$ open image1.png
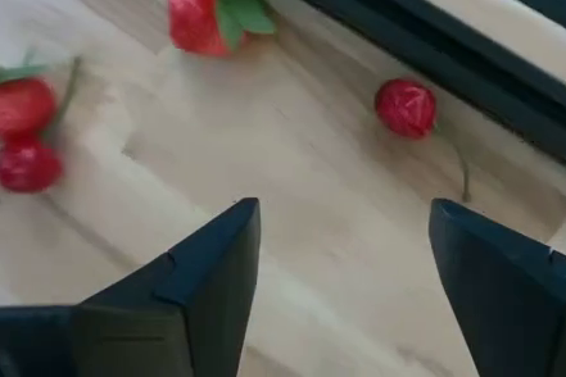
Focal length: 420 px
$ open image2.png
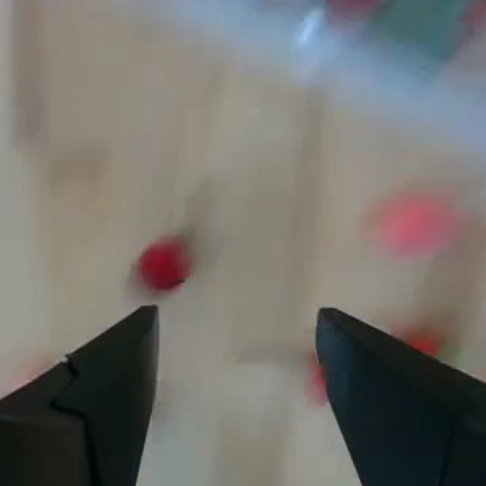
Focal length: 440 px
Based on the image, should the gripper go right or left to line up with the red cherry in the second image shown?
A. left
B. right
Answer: A
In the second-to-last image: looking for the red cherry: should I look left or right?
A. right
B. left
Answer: B
